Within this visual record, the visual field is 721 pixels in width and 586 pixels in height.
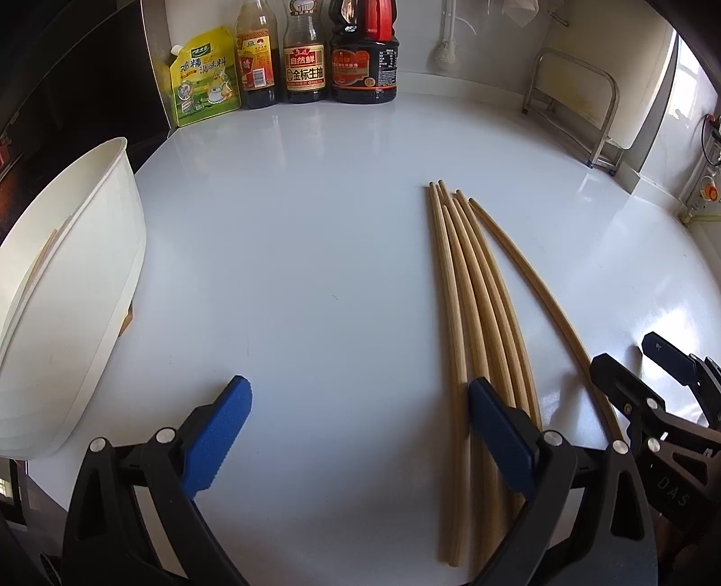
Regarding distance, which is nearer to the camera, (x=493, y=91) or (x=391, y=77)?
(x=391, y=77)

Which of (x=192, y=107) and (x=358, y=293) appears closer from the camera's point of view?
(x=358, y=293)

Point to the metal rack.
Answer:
[581, 104]

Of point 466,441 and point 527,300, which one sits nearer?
point 466,441

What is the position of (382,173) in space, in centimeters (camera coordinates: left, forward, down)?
(-1.8, 20.9, -10.5)

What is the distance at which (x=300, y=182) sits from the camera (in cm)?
20.3

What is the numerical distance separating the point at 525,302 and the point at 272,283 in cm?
14.7

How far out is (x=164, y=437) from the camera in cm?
6.2

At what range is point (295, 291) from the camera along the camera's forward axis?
0.478ft

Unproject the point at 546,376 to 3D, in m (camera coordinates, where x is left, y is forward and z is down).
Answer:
(-0.098, 0.118, 0.039)

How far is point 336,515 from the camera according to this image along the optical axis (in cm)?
8.7

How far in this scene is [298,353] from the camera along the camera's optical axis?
12.6 centimetres

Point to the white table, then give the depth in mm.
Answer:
(316, 271), 153 mm

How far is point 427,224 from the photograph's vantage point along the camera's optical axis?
0.175 meters

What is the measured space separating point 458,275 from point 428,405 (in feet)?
0.244

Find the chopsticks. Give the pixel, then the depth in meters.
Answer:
(477, 307), 0.139 meters

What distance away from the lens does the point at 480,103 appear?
37.6 cm

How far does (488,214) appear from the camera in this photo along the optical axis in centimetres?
17.9

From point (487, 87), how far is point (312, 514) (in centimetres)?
61.8

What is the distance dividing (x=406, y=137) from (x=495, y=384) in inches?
10.07

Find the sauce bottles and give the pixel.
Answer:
(307, 59)
